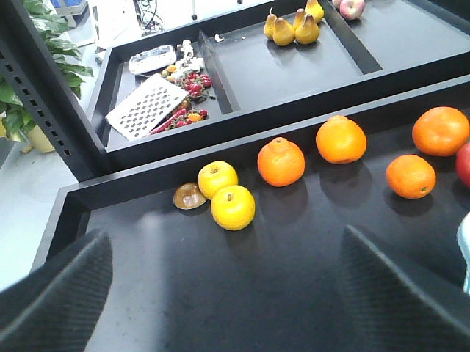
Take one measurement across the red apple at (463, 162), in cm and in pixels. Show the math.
Real size ≈ 6.0 cm
Edges: (463, 146), (463, 182)
Size in pixels = 182 − 146 = 36 px
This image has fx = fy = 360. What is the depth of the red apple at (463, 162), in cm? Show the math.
Depth = focal length × real size / size in pixels = 360 × 6.0 / 36 = 60.0 cm
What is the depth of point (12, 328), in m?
0.067
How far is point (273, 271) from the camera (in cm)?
60.3
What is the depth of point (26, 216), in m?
1.912
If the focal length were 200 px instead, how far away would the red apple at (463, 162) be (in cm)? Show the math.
Depth = focal length × real size / size in pixels = 200 × 6.0 / 36 = 33.3 cm
